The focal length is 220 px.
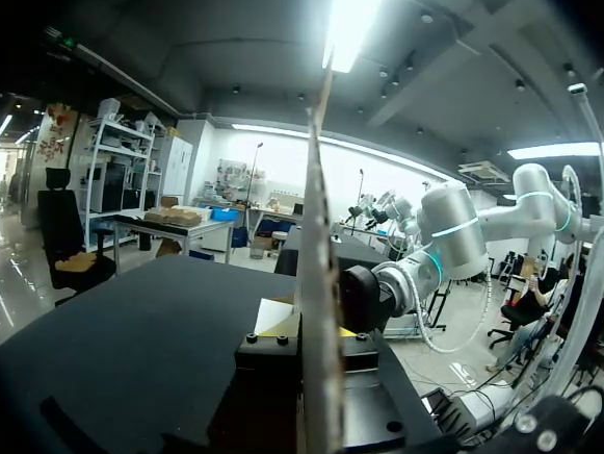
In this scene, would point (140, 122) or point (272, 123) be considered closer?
point (140, 122)

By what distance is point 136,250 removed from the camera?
2596 mm

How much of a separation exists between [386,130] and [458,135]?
1799 mm

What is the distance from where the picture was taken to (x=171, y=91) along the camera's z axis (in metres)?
2.82

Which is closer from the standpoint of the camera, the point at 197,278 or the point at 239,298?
the point at 239,298

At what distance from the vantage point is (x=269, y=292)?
0.59m

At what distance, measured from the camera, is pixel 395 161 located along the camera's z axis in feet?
16.25

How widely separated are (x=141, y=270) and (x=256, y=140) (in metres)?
4.83

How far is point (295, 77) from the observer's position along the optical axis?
3363mm

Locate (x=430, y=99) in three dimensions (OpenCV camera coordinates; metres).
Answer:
(2.276, -2.327, 2.924)

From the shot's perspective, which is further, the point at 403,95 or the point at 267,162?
the point at 267,162

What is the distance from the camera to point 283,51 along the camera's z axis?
258.3 centimetres

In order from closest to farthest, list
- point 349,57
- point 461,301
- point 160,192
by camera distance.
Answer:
point 349,57 → point 461,301 → point 160,192

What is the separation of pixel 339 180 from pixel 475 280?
14.382ft

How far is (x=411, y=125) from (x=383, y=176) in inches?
57.78

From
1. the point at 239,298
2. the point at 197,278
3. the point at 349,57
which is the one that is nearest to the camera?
the point at 239,298

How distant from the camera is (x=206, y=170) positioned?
184.76 inches

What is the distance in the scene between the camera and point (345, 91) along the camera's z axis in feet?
11.64

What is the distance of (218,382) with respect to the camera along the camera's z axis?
0.763ft

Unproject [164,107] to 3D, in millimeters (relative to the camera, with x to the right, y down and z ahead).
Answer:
(-2780, -2462, 3309)

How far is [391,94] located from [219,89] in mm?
3558

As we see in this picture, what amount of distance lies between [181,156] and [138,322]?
4.22 metres

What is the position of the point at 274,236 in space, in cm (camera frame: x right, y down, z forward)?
(-48.7, 17.7, 392.6)
